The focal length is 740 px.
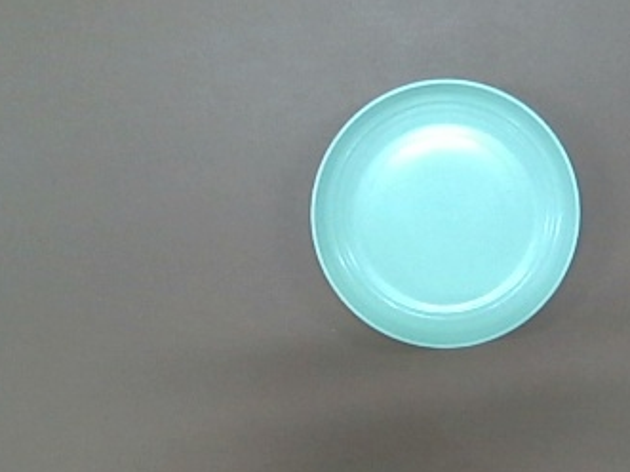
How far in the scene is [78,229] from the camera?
59.8 centimetres

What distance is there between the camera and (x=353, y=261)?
56.0cm

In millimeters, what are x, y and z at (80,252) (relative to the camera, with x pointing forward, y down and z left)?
(599, 13, 180)

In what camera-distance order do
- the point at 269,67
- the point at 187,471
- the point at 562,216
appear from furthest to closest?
the point at 187,471 → the point at 269,67 → the point at 562,216

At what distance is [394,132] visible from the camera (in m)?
0.550

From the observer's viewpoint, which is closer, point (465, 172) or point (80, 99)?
point (465, 172)

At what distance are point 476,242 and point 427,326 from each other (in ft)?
0.243

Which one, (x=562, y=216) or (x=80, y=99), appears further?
(x=80, y=99)

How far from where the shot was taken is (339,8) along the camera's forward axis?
1.824 feet

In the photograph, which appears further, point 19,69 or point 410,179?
point 19,69

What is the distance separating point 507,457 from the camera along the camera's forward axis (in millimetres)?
572

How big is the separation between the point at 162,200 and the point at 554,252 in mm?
301

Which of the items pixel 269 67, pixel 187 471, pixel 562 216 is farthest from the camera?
pixel 187 471

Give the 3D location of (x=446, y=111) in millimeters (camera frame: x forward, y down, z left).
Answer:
(542, -92, -97)

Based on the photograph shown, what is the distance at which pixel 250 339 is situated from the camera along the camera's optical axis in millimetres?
589

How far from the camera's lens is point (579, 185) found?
0.545 metres

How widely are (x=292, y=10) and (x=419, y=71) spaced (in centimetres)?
10.4

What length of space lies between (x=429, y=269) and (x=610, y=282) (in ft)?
0.465

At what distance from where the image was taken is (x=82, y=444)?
0.616 metres

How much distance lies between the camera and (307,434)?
591 mm

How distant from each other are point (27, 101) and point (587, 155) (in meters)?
0.426

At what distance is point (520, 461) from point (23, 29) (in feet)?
1.664

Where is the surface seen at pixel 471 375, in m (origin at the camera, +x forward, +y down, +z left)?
(0.569, 0.111, -0.124)
